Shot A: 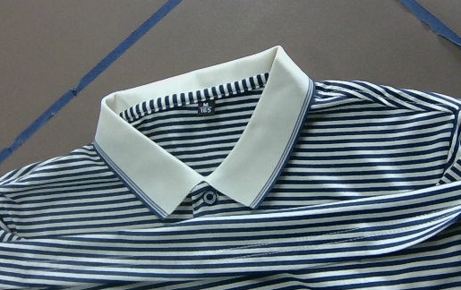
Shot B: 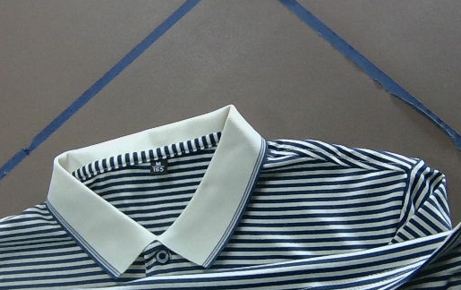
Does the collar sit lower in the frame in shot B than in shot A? yes
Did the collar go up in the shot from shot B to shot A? yes
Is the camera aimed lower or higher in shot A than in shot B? lower
